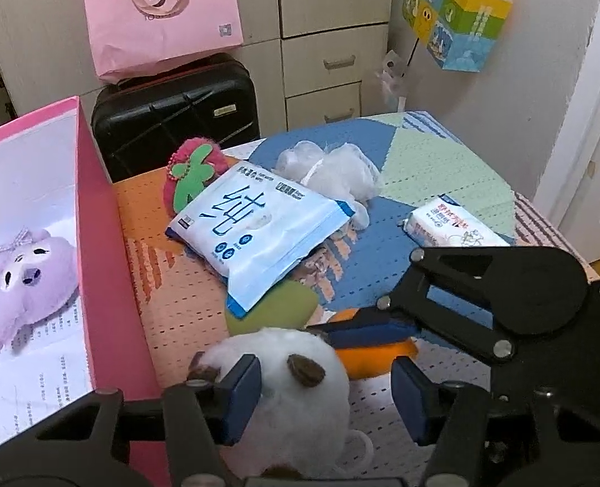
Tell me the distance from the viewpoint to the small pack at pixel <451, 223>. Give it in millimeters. 283 millimeters
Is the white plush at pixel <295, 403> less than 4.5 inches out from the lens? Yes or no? No
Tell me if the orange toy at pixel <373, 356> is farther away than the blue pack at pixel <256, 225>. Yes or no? No
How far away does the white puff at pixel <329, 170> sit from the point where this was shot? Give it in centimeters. 29.4 centimeters
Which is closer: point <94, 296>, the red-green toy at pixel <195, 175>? Point <94, 296>
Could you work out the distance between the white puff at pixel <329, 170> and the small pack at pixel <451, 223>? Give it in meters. 0.096 meters
